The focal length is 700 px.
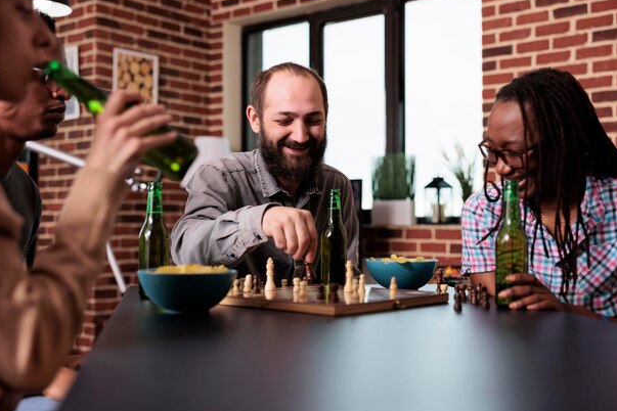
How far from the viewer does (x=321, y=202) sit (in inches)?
87.3

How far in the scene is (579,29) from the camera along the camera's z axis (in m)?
3.45

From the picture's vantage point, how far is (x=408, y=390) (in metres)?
0.72

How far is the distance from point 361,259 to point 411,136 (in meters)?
0.84

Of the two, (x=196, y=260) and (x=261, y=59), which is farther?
(x=261, y=59)

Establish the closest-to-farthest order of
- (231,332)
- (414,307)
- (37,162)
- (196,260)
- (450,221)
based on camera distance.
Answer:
(231,332)
(414,307)
(196,260)
(450,221)
(37,162)

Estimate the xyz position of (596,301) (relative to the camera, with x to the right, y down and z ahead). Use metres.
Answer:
(0.65, 0.22, 1.57)

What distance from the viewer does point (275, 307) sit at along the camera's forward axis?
131cm

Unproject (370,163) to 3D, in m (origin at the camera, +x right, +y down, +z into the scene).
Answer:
(0.38, -0.26, 4.30)

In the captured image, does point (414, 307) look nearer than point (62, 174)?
Yes

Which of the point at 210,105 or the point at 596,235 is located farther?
the point at 210,105

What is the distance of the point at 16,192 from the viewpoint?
212 centimetres

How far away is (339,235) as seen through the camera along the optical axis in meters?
1.65

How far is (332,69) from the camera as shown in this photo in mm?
4641

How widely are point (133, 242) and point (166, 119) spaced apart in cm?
388

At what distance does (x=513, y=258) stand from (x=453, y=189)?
106 inches

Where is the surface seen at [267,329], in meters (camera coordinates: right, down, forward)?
(-0.06, 0.19, 1.09)

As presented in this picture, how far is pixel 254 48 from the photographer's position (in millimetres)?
5096

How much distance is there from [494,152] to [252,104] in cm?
91

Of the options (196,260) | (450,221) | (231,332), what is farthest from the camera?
(450,221)

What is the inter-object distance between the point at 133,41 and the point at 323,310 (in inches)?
148

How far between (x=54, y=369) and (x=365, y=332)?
1.76ft

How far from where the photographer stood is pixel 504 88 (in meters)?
1.67
